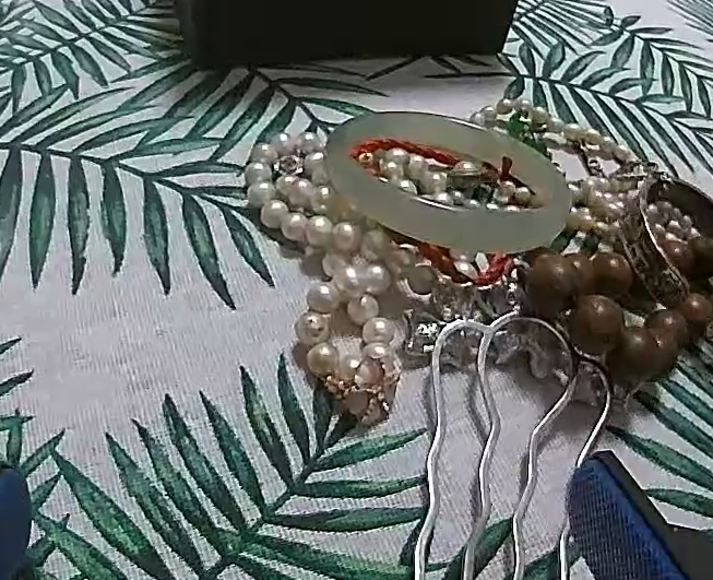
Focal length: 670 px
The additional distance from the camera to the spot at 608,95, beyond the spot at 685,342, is 4 inches.
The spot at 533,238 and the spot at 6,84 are 7 inches apart.
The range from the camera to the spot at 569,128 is 9 inches.
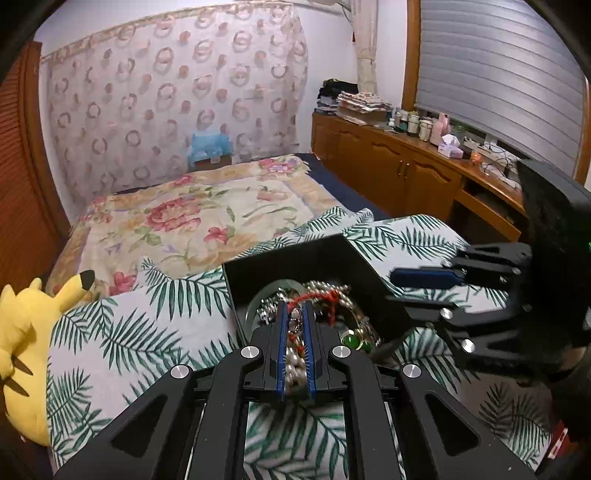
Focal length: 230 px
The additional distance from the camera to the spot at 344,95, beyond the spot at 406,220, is 42 inches.
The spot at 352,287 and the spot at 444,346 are 5 inches apart.
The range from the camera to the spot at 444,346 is 8 inches.
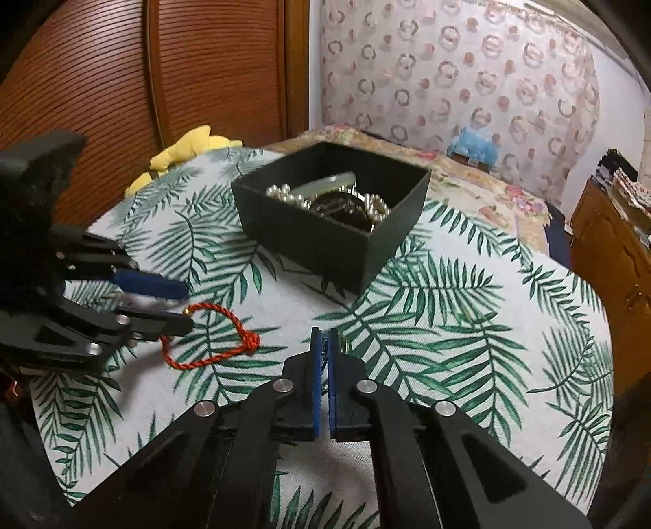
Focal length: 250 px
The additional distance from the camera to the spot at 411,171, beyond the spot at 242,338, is 2 inches.
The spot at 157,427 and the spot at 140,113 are 40 inches apart.
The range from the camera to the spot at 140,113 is 23 inches.
